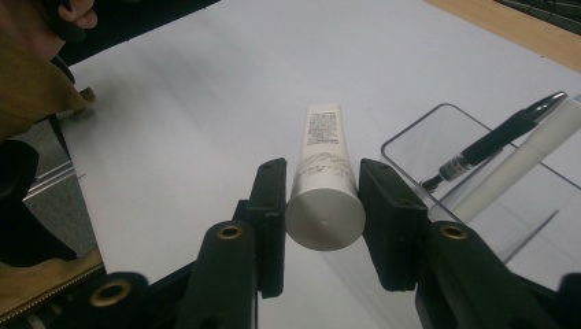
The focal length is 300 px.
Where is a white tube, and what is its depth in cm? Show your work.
Pixel: (554, 132)
Endpoints: (514, 150), (531, 168)
Size in the image = sqrt((531 - 514)**2 + (168 - 150)**2) = 25 px
Real size ~ 1.3 cm
Depth = focal length * real size / size in the image = 300 * 1.3 / 25 = 15.6 cm
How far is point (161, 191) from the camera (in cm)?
29.5
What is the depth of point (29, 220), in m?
0.391
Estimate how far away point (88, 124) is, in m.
0.356
